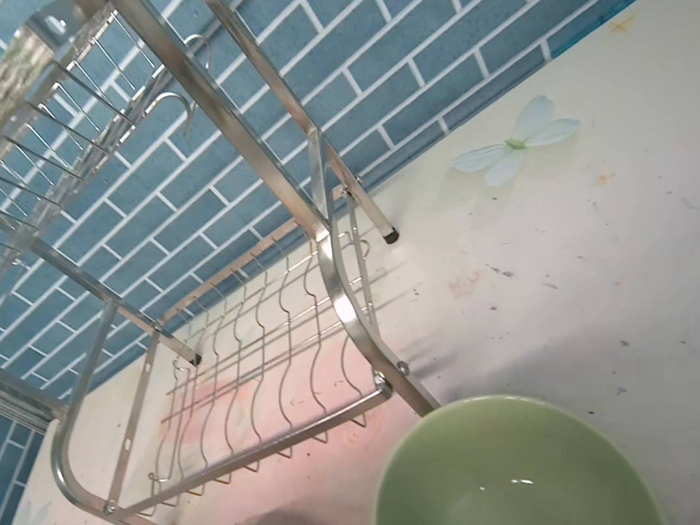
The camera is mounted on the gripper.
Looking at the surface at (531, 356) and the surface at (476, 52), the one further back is the surface at (476, 52).
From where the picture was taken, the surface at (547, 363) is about 337 millimetres away.
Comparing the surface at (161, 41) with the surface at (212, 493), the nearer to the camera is the surface at (161, 41).
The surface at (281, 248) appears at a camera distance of 641 millimetres.
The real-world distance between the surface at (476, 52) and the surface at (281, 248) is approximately 325 millimetres.
